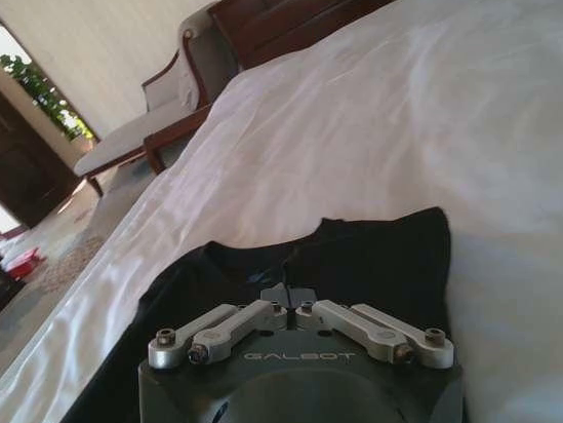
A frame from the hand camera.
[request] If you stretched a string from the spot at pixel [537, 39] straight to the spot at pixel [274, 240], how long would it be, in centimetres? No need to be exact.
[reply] Around 47 centimetres, point to point.
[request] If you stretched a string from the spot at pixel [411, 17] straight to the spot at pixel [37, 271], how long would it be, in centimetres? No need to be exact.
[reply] Around 319 centimetres, point to point.
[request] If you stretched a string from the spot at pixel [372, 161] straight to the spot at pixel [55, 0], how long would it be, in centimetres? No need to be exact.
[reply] Around 402 centimetres, point to point.
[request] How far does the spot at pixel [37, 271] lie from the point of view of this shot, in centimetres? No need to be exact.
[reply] It's roughly 307 centimetres from the lens.
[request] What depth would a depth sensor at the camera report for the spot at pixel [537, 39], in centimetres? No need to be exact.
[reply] Looks like 58 centimetres.
